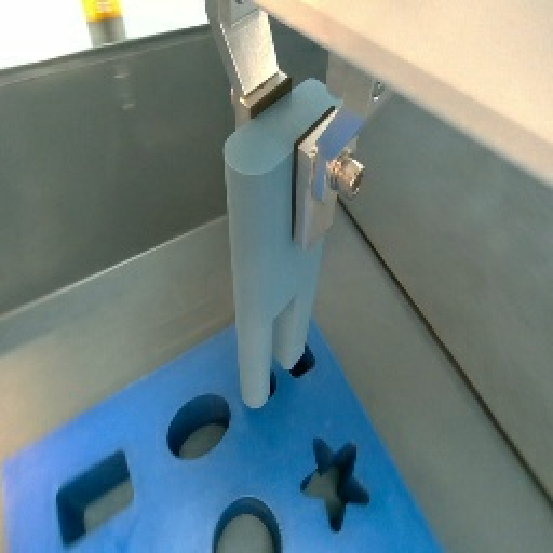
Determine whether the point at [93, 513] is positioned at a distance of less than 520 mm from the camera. yes
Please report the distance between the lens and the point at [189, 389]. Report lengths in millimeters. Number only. 249
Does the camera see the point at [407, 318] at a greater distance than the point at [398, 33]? yes
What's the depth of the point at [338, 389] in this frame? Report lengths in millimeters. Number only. 259
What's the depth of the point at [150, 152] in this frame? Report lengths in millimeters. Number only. 326
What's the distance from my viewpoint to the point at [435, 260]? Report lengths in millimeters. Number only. 347
